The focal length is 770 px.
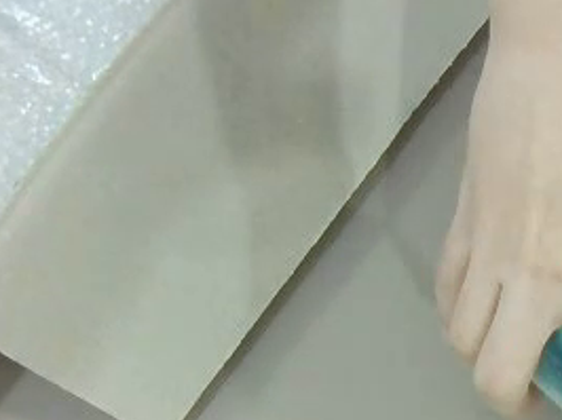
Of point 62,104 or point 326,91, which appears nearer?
point 326,91

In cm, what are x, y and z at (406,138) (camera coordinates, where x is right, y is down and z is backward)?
(6.4, -3.8, -39.4)

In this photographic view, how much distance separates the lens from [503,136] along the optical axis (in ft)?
0.87

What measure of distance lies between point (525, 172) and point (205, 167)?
14.3 cm

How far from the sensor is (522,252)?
0.27 meters

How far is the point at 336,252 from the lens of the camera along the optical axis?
0.38 metres

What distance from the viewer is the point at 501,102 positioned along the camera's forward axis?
263mm

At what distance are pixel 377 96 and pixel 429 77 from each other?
0.03 metres

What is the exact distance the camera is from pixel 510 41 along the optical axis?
0.26 meters

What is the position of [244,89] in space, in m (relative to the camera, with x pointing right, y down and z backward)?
(-0.017, -0.054, -0.340)

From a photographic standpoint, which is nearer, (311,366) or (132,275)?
(132,275)

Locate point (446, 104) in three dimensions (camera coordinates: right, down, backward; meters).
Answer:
(0.086, -0.057, -0.395)

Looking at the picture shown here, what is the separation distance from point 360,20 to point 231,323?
15.7 cm

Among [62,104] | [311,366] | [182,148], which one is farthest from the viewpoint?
[62,104]

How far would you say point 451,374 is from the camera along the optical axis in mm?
363

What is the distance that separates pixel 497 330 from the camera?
0.28 m

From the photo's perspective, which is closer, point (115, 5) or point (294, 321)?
point (294, 321)

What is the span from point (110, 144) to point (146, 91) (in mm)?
27

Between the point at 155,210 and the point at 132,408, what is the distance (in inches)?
3.69

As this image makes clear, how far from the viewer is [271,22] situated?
34.0 cm

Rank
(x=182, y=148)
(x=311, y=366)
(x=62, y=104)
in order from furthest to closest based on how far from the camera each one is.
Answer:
(x=62, y=104)
(x=311, y=366)
(x=182, y=148)

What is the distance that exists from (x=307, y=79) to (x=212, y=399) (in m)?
0.16

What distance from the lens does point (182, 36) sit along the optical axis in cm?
32.4
